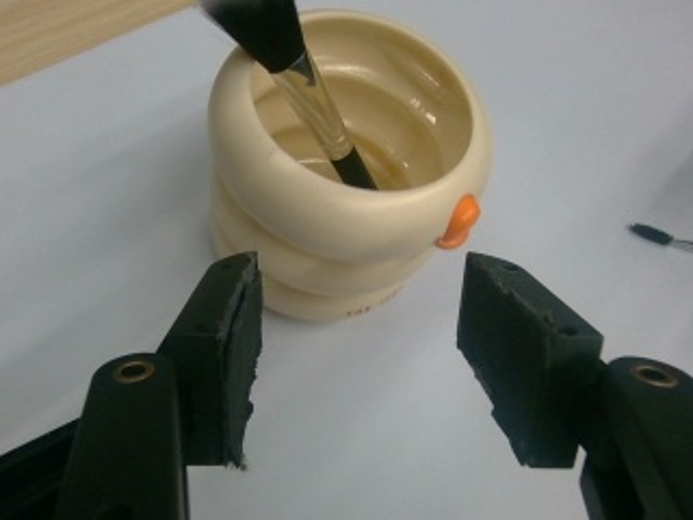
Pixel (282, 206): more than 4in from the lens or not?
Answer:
Yes
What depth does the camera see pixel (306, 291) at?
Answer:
183mm
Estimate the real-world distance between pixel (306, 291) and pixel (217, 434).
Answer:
112mm
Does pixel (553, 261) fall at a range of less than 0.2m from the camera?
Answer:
No
